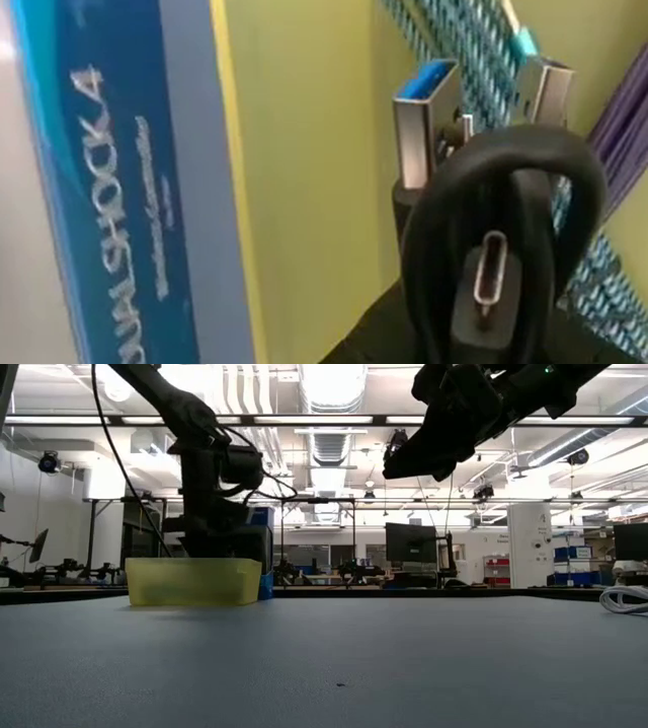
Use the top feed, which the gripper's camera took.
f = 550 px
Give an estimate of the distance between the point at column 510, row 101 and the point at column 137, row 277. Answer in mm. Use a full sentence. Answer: The actual distance between the point at column 510, row 101 and the point at column 137, row 277 is close to 105mm.
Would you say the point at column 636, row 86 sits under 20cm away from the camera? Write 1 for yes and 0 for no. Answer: 1
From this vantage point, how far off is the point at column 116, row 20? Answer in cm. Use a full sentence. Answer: The point at column 116, row 20 lies at roughly 13.8cm from the camera.
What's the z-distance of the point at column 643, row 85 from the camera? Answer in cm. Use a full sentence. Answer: The point at column 643, row 85 sits 12.1cm from the camera.
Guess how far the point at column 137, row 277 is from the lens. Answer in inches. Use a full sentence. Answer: From where the picture was taken, the point at column 137, row 277 is about 5.9in away.
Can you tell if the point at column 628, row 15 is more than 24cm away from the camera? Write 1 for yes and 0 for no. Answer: 0
